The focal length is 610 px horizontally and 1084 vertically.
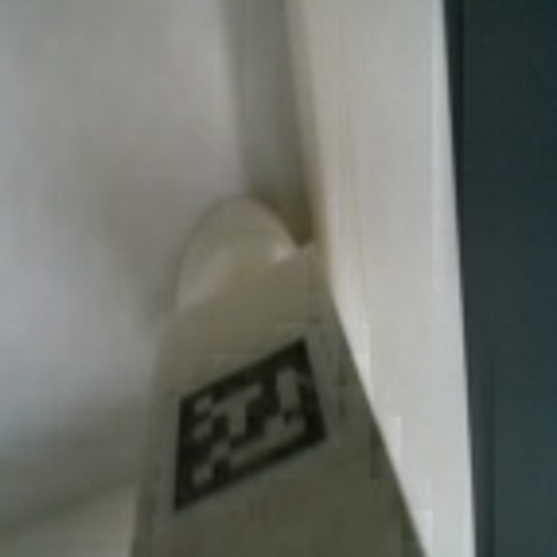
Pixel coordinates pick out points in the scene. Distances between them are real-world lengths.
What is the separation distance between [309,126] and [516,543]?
0.098m

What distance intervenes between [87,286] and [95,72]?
2.9 centimetres

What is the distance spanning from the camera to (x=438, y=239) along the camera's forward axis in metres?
0.129

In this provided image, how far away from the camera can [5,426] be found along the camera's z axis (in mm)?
148

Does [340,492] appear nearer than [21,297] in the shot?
Yes

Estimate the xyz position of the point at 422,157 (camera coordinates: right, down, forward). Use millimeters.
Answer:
(29, -14, 126)

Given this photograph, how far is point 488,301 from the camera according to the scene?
16.5 cm

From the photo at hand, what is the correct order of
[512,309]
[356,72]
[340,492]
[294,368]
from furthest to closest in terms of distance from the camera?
[512,309] > [356,72] > [294,368] > [340,492]

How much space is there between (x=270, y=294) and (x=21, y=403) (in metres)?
0.072

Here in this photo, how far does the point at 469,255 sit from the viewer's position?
162 mm

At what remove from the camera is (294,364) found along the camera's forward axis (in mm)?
94

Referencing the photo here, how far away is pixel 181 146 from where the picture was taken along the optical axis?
0.144 m

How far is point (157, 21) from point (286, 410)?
2.91 inches

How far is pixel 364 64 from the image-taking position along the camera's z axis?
122 mm

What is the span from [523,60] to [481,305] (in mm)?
36

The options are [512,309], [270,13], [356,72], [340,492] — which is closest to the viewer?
[340,492]

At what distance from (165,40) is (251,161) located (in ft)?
0.082

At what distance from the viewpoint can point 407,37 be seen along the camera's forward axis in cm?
12.2

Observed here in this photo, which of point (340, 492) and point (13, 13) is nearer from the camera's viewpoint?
point (340, 492)

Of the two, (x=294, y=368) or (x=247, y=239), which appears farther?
(x=247, y=239)

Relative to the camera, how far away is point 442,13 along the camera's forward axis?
12.3 cm

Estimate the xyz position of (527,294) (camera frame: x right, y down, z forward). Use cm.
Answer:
(6.6, 0.2, 16.6)

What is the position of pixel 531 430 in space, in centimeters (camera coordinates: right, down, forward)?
(7.0, 2.4, 17.3)
